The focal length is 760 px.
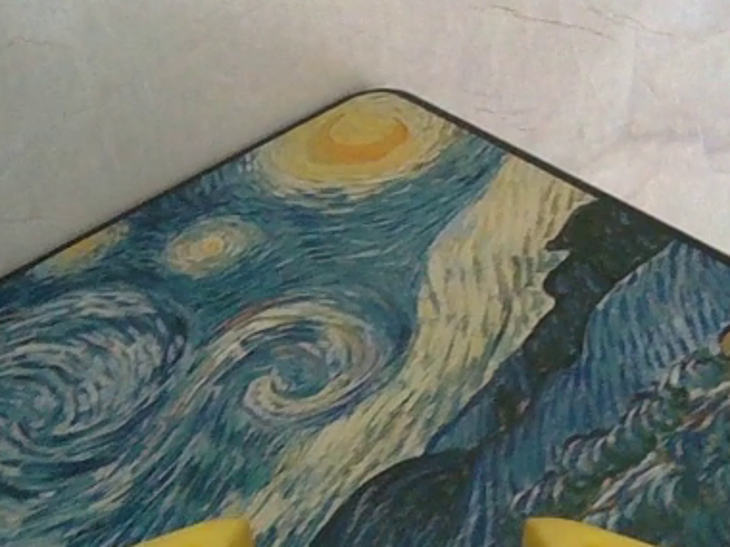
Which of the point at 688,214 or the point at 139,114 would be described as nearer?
the point at 139,114

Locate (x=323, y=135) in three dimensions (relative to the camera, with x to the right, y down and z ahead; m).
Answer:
(-0.011, -0.037, 0.200)

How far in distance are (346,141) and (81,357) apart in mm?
86

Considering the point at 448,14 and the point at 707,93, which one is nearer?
the point at 448,14

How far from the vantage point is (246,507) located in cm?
11.7

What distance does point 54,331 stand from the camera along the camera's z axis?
0.157 m

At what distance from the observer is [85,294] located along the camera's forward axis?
165 millimetres

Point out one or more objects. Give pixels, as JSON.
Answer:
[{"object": "box lid", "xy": [358, 350]}]

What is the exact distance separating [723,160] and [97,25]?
11.54 inches

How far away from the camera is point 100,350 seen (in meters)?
0.149

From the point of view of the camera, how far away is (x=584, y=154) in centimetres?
28.9

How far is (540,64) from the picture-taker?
0.253 m

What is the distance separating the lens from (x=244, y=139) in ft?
0.661

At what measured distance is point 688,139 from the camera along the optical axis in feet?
1.071

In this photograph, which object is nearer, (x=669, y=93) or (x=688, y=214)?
(x=669, y=93)

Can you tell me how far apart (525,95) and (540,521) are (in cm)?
19.4

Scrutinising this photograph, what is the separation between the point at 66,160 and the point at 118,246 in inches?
0.92

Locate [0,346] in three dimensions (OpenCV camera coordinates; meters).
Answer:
(-0.076, 0.015, 0.158)
